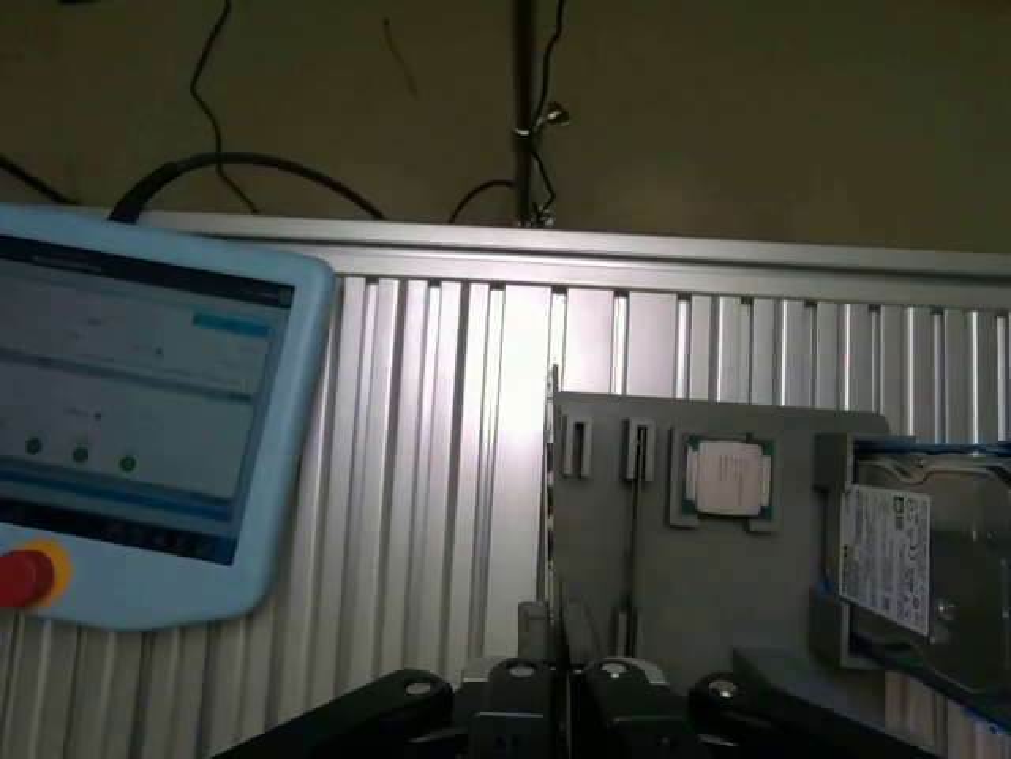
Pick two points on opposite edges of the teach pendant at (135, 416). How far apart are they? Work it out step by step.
Actual size: about 22.6 cm
Edge pixels: (96, 627), (170, 233)
Size in pixels = sqrt((170 - 96)^2 + (627 - 233)^2) = 401 px
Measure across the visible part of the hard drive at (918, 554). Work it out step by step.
Actual size: about 10.4 cm
Edge pixels: (918, 446), (918, 677)
Size in pixels = 677 - 446 = 231 px
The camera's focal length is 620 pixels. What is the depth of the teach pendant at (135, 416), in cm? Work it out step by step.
Depth = focal length * actual size / size in pixels = 620 * 22.6 / 401 = 34.9 cm
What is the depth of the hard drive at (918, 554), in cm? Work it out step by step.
Depth = focal length * actual size / size in pixels = 620 * 10.4 / 231 = 27.9 cm
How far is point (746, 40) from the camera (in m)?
1.278
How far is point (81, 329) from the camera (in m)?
0.364
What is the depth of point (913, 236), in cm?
120.4
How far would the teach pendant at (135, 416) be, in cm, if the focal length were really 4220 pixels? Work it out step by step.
Depth = focal length * actual size / size in pixels = 4220 * 22.6 / 401 = 237.8 cm
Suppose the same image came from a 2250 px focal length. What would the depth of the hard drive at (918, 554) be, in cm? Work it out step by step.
Depth = focal length * actual size / size in pixels = 2250 * 10.4 / 231 = 101.3 cm
